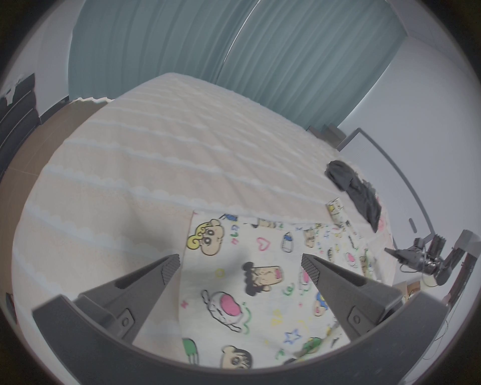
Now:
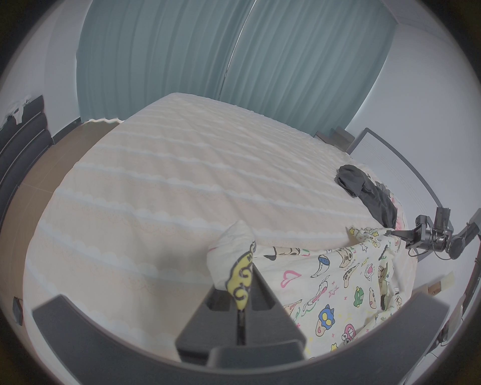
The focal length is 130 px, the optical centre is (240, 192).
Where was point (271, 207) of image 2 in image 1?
[268, 192]
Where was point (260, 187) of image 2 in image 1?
[257, 173]
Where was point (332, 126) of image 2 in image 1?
[325, 122]
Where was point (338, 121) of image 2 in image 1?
[332, 119]
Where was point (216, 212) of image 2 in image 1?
[216, 193]
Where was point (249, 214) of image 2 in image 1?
[248, 197]
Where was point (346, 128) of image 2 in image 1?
[339, 126]
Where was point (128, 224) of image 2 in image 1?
[124, 202]
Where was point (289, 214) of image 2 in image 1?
[284, 200]
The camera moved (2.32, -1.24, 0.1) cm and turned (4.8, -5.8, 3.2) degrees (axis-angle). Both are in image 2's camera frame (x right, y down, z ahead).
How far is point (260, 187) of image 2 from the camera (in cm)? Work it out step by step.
In image 1: (257, 173)
Lens distortion: small
Corrected for the turn = (257, 173) rotated by (-4.8, 5.8, -3.2) degrees = (270, 182)
Shift in x = 270 - 260 = 10 px
Pixels from centre = 270 - 240 = 30 px
Depth = (focal length * move right - pixels from centre * move ahead) / shift = (130 * 2.32 - 30 * 0.1) / 10 = (301.6 - 3) / 10 = 298.6 / 10 = 29.9 cm
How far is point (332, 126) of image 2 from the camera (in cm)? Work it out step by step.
In image 1: (325, 122)
Lens distortion: too large to triangulate
Depth: about 143.4 cm
